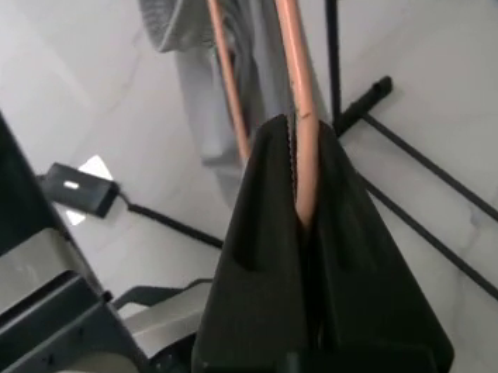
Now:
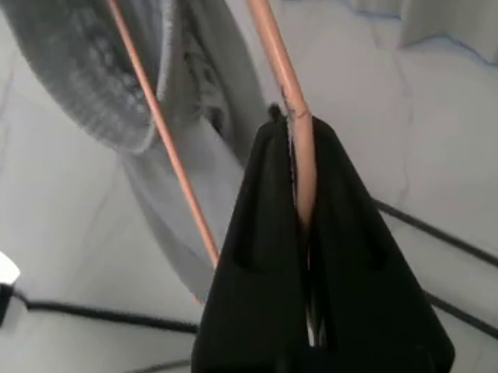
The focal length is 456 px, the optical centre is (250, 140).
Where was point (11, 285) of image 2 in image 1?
[119, 185]
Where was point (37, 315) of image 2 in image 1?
[135, 216]
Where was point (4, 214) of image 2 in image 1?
[124, 126]
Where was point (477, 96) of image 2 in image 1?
out of view
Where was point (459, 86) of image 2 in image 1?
out of view
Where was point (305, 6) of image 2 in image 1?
out of view
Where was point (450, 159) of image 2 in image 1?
out of view
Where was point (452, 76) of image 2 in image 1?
out of view
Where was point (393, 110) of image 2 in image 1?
out of view
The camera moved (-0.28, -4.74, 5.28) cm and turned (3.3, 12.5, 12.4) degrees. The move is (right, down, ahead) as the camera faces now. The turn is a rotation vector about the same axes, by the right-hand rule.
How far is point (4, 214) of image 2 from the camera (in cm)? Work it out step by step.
Match in image 1: (124, 126)
Lens distortion: small
With the camera's turn undone = (124, 126) rotated by (-3.3, -12.5, -12.4) degrees = (11, 193)
Parallax in y = 193 - 214 = -21 px
Pixels from centre = 193 - 140 = 53 px
Depth = (focal length × move down - pixels from centre × move ahead) / parallax = (456 × (-4.74) - 53 × 5.28) / (-21) = (-2161.44 - 279.84) / (-21) = -2441.28 / (-21) = 116.3 cm
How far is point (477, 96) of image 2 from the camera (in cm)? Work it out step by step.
Match in image 1: out of view, so can't triangulate
Depth ≈ 122.2 cm
